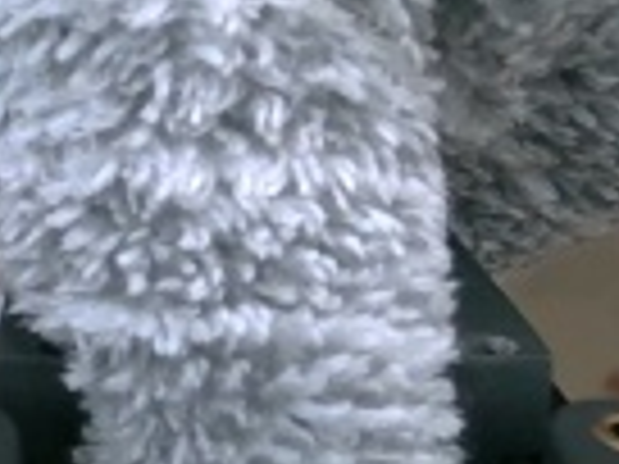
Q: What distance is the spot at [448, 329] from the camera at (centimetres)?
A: 8.0 centimeters.
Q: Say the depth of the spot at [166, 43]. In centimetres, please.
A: 7.0 centimeters.
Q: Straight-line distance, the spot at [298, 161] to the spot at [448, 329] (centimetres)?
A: 1.9 centimeters.
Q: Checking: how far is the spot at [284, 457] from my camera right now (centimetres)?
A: 7.3 centimeters.
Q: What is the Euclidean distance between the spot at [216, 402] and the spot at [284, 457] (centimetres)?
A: 0.6 centimeters.
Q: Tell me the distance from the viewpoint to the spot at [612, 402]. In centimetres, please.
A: 8.4 centimeters.
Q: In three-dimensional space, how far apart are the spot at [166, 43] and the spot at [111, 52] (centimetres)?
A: 0.4 centimeters.
